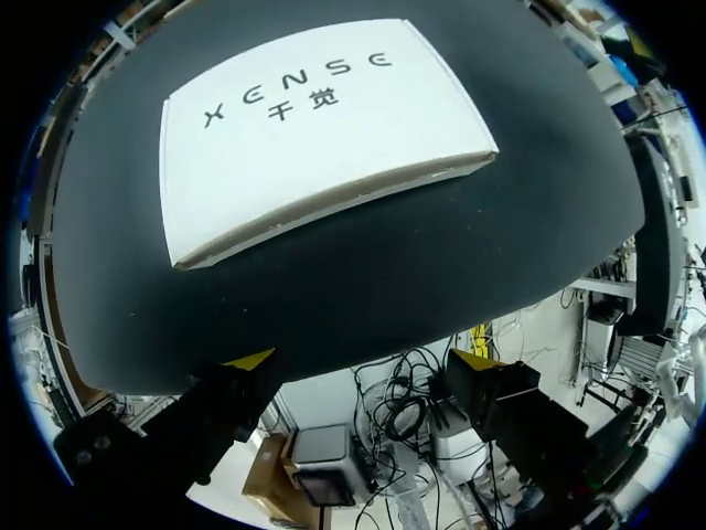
camera to the spot at pixel (387, 212) distance pls
I need it in mm.
Answer:
147mm
Out of the box at (319, 122) and the spot at pixel (373, 380), which is closer in?
Answer:
the box at (319, 122)
Find the distance between the spot at pixel (360, 152) and the camera. I need it in mm.
Answer:
97mm
What's the depth of the spot at pixel (276, 400) in this frame (mm)?
Answer:
848mm
how far away is the spot at pixel (404, 276) from the camera in this shot
I need it in mm.
Answer:
150mm
How far is the spot at pixel (324, 97) from where the picture was taken (mm)?
Answer:
94mm
What's the camera depth reading for the spot at pixel (213, 116) (mm)?
Answer:
91mm
